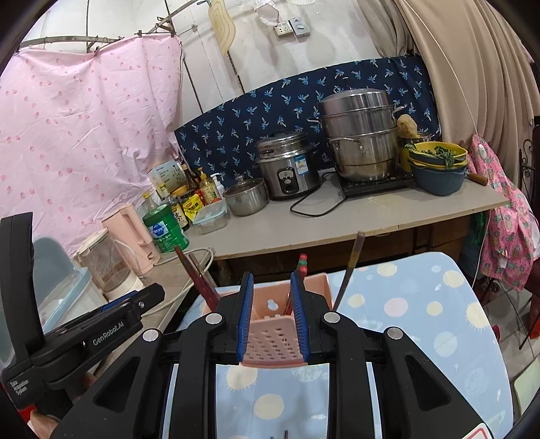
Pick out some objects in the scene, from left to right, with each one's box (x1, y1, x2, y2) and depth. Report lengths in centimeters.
- green plastic container: [142, 204, 190, 253], 69.4 cm
- clear plastic food container: [193, 199, 229, 234], 79.7 cm
- small pot with lid: [223, 175, 268, 216], 83.1 cm
- pink plastic utensil holder: [242, 274, 332, 368], 27.0 cm
- silver rice cooker: [256, 132, 320, 200], 78.3 cm
- stainless steel steamer pot: [329, 128, 396, 182], 61.5 cm
- wooden chopstick: [332, 231, 366, 311], 18.1 cm
- yellow plastic basket: [409, 142, 467, 166], 51.4 cm

